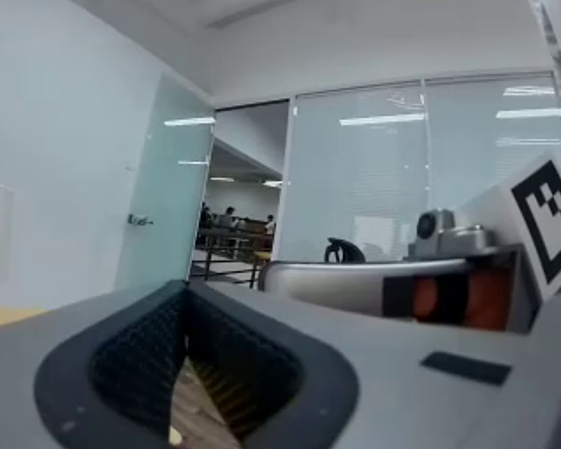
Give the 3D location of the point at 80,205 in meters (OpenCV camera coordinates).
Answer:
(-1.378, -0.071, 1.514)

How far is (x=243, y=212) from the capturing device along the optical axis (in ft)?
14.637

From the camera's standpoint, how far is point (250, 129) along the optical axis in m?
3.583

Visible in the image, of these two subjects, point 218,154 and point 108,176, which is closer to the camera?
point 108,176

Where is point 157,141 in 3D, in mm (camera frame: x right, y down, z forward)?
(-1046, -704, 2058)

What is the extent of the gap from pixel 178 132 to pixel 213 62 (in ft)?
3.834

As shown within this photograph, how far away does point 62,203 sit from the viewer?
138.5 centimetres

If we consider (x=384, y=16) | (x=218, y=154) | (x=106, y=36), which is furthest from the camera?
(x=218, y=154)

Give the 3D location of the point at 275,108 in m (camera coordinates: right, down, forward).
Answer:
(-0.004, -1.335, 2.982)

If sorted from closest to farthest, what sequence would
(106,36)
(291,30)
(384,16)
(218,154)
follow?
(106,36) < (384,16) < (291,30) < (218,154)

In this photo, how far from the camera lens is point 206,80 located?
2.674 meters

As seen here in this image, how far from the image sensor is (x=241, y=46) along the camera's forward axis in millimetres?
2568

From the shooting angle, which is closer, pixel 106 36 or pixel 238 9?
pixel 106 36

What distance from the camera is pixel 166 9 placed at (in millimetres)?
1930

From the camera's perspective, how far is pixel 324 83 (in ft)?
7.359

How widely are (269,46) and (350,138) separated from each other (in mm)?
1329

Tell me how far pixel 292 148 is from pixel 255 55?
1.179 meters

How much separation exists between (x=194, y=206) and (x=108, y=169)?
1.064 meters

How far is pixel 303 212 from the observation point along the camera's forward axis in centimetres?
227.9

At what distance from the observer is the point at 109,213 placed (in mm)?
1757

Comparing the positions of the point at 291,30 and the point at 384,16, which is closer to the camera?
the point at 384,16

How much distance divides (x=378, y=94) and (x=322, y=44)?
2.432 feet

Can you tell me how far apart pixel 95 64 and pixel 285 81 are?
5.735 ft
